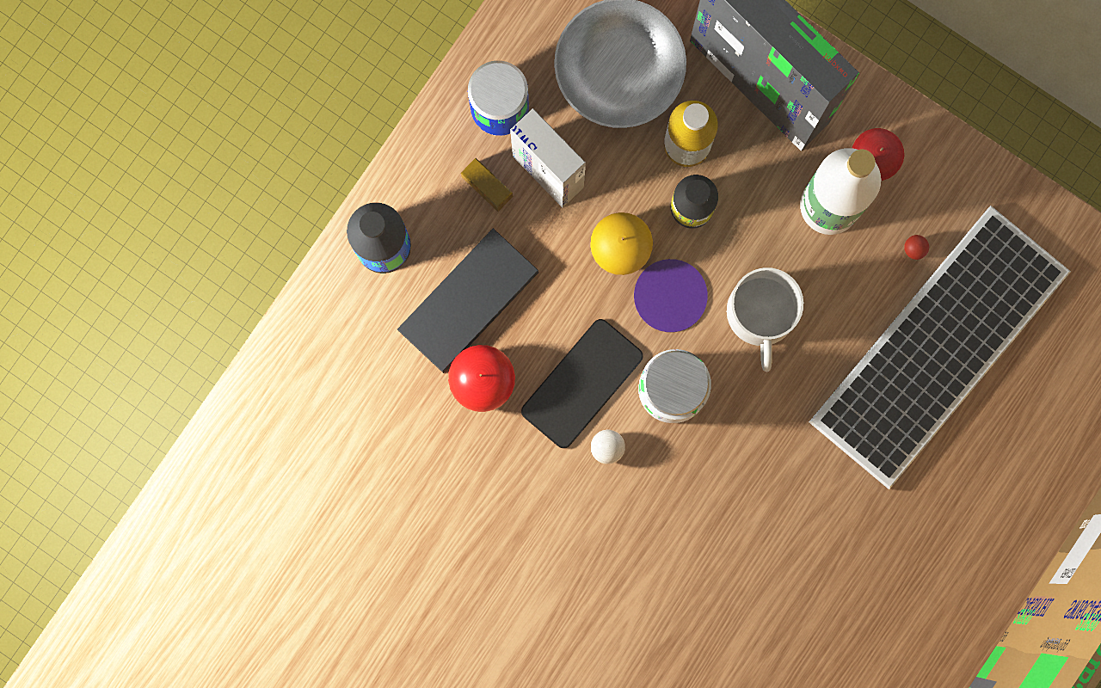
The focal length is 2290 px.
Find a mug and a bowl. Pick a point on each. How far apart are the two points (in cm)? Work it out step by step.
Mug: pixel (765, 310), depth ≈ 288.2 cm
Bowl: pixel (620, 63), depth ≈ 291.4 cm
Gap in the image plane ≈ 36.3 cm
Depth gap = 291.4 - 288.2 = 3.2 cm
Distance = √(gap in the image plane² + depth gap²) = √(36.3² + 3.2²) = 36.4 cm
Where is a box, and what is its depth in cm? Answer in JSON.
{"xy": [547, 157], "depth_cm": 272.5}
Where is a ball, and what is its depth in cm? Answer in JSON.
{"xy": [916, 247], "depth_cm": 286.3}
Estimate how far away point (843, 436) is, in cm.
285.2
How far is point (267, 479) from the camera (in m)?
2.87
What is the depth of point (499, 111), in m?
2.80
